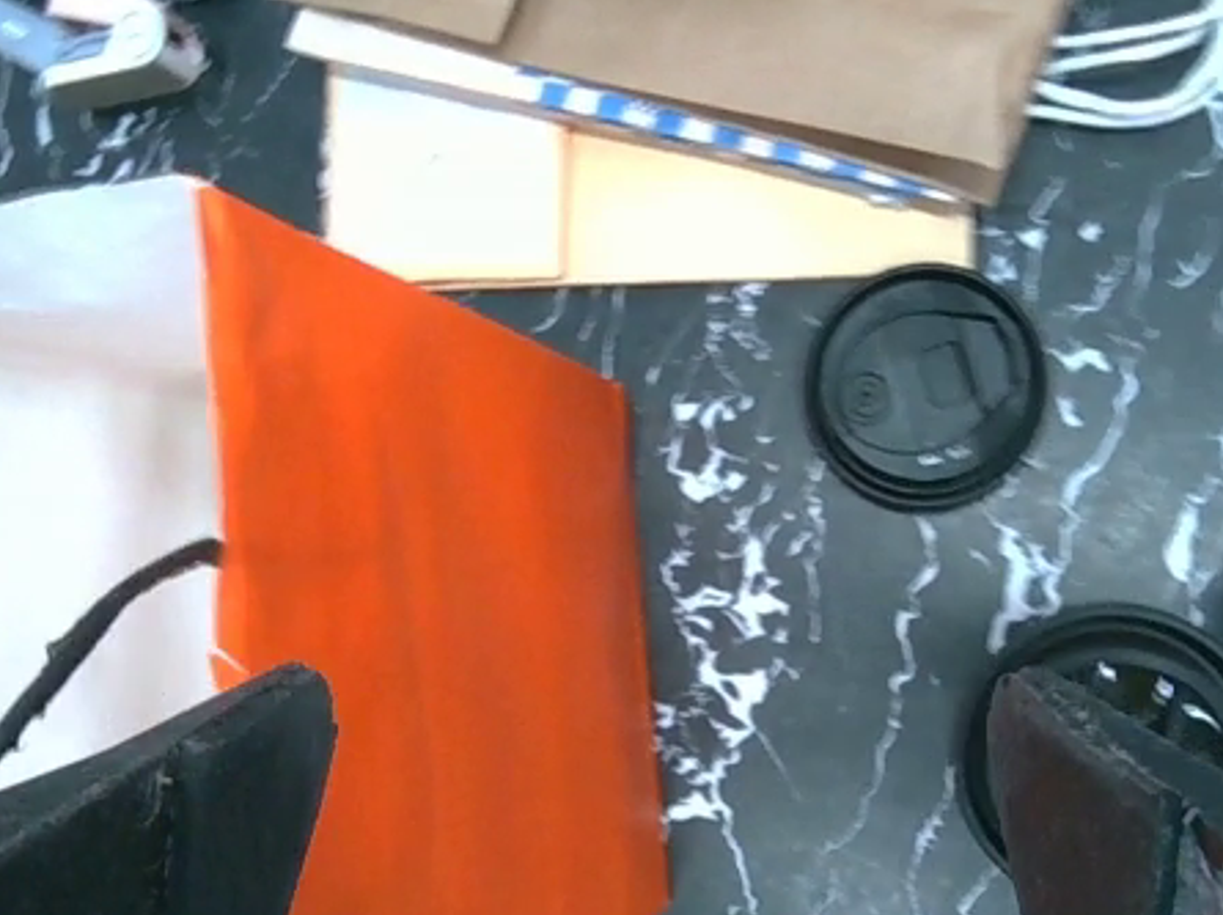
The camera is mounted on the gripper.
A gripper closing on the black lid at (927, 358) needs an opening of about 8 centimetres.
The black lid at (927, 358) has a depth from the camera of 42 centimetres.
